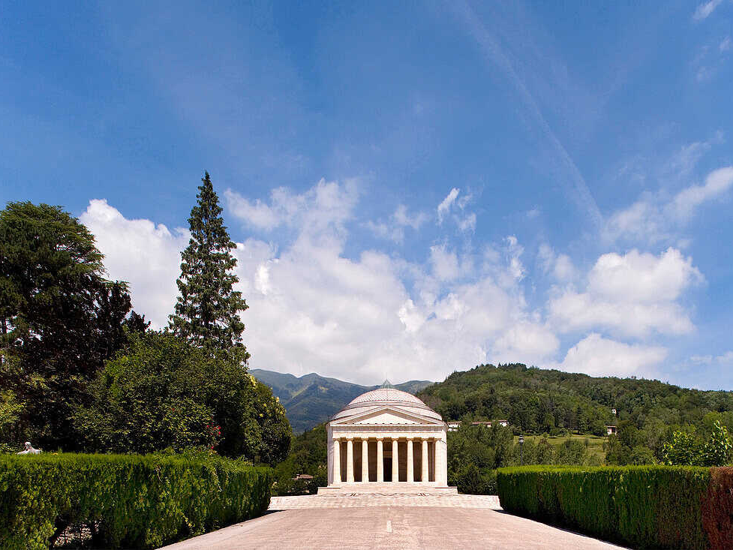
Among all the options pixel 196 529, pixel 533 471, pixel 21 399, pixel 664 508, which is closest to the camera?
pixel 664 508

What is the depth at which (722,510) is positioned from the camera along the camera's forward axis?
1413 centimetres

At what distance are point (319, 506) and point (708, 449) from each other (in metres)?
25.7

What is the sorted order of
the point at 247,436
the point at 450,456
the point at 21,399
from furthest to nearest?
the point at 450,456
the point at 247,436
the point at 21,399

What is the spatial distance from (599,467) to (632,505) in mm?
3307

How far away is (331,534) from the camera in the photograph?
17.7 metres

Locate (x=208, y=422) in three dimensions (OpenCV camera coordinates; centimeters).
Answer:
(-773, 723, 2533)

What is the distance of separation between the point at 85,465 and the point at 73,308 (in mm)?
14237

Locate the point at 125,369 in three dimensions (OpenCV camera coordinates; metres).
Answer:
(-10.87, 4.28, 23.38)

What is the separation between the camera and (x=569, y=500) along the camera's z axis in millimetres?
23109

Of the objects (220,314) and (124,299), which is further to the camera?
(220,314)

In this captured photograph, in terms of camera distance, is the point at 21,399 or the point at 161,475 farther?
the point at 21,399

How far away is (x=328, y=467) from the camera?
59255 mm

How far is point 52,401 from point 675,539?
25.8 m

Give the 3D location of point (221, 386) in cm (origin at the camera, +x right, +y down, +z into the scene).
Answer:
(-770, 591, 2741)

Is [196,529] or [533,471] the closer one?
[196,529]

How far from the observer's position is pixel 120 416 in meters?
22.4

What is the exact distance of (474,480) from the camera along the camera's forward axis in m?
69.1

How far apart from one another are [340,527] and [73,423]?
1296 cm

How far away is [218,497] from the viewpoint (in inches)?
883

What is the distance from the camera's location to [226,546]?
14.8 m

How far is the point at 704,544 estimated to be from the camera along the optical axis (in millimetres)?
14753

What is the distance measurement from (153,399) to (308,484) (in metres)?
57.9
